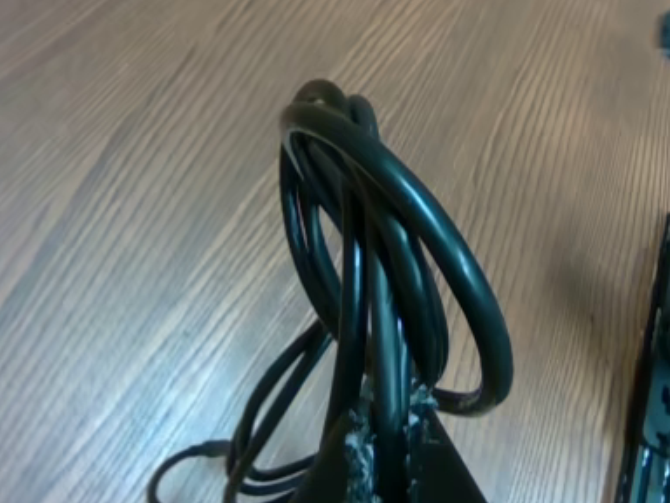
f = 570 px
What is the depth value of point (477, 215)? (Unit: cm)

Close to 50.9 centimetres.

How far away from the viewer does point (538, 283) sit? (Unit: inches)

Roughly 19.3 inches from the viewpoint.

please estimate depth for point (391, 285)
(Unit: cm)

The camera is 9.4 centimetres from point (391, 285).

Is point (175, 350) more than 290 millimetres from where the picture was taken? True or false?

True.

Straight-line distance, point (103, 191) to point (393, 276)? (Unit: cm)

I'd say 41.4 centimetres.

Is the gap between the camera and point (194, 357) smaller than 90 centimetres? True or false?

True.

